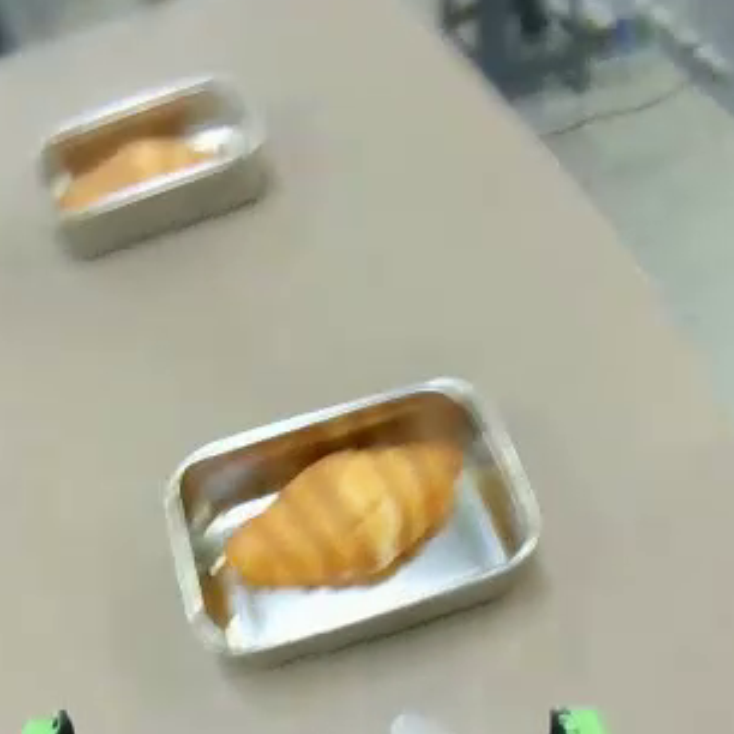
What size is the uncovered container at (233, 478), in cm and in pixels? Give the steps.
Actual size ≈ 19.2 cm
Edge pixels: (177, 569), (524, 475)
Size in the image = √((524 - 177)² + (569 - 475)²) = 360 px
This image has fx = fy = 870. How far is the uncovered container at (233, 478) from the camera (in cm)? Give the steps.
Depth = focal length · actual size / size in the image = 870 · 19.2 / 360 = 46.4 cm
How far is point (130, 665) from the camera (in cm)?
49.1
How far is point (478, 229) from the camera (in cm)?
61.7
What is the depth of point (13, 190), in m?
0.766
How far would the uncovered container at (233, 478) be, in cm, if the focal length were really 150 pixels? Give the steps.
Depth = focal length · actual size / size in the image = 150 · 19.2 / 360 = 8.0 cm
